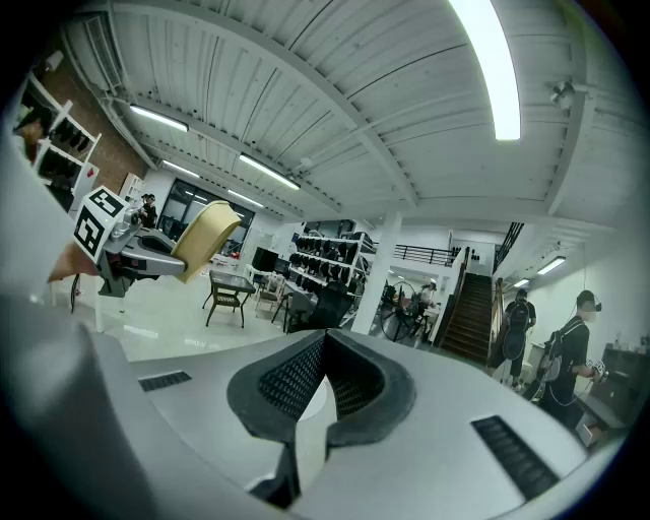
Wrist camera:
<question>Tell me the distance from the camera to the surface at (334, 147). Round it.</question>
<answer>201 cm.</answer>
<question>I need to know which is nearer the camera, the surface at (349, 209) or the surface at (398, 163).</question>
<answer>The surface at (398, 163).</answer>
<question>the depth at the surface at (330, 309)? Round it.</question>
<answer>220 cm.</answer>
